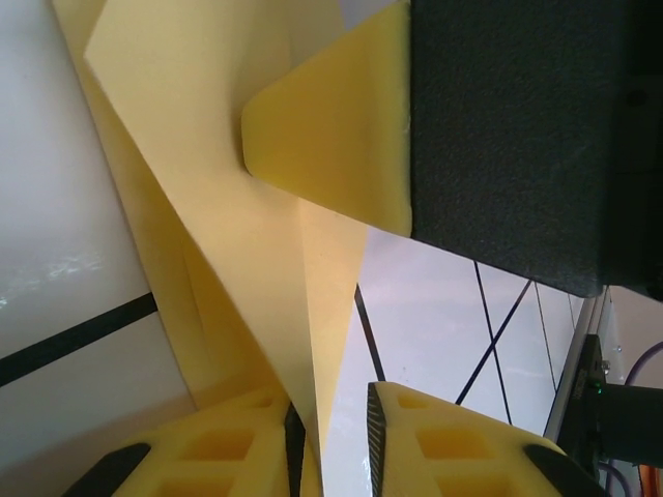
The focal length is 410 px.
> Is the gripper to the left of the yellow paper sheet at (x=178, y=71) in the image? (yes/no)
no
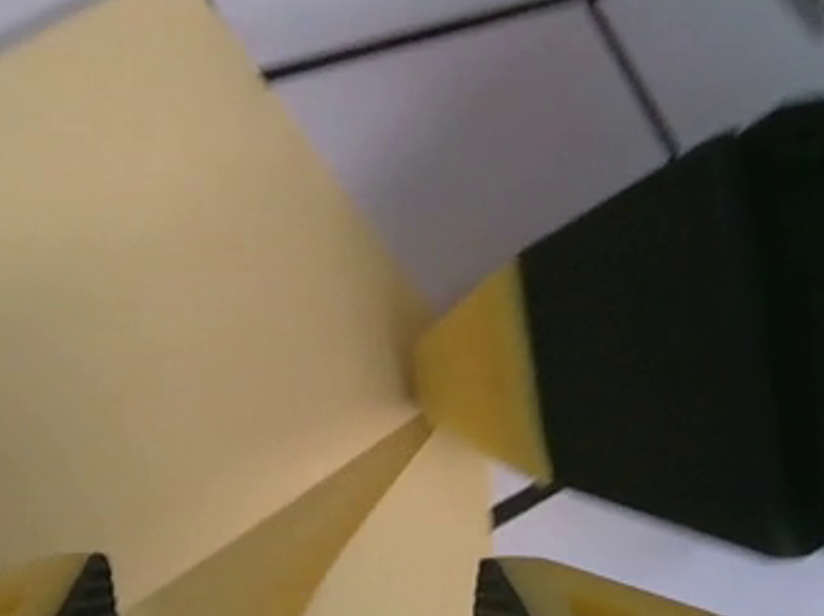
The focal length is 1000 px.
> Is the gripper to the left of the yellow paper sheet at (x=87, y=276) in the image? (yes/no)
no
